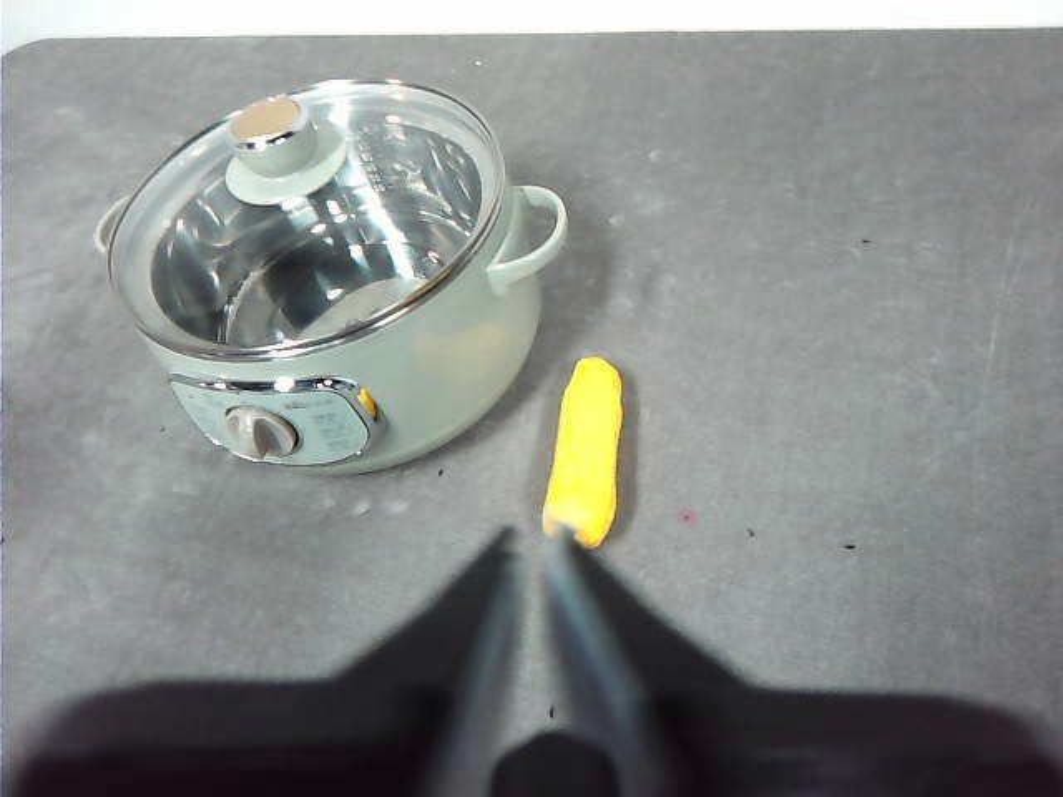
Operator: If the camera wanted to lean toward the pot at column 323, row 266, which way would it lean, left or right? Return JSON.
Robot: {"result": "left"}
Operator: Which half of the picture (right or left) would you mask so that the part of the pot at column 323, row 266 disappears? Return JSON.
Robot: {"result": "left"}
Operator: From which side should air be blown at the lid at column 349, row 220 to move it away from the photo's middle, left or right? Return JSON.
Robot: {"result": "right"}
